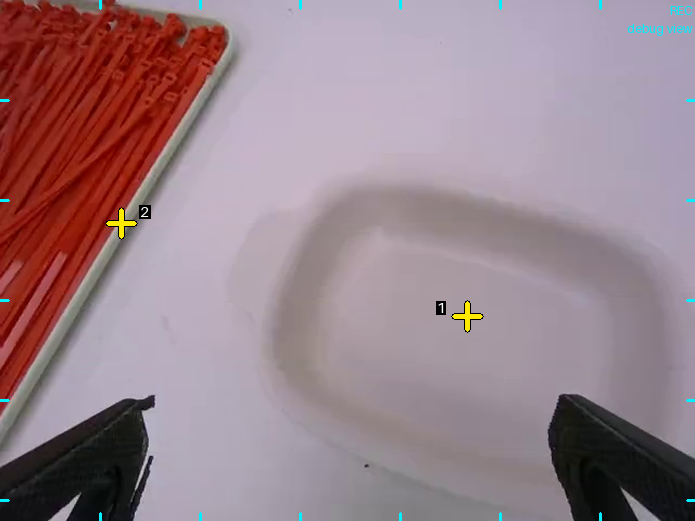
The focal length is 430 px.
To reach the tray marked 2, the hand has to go left.
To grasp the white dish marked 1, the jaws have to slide right.
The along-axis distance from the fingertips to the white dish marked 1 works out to 13.3 centimeters.
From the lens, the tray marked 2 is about 27.3 centimeters away.
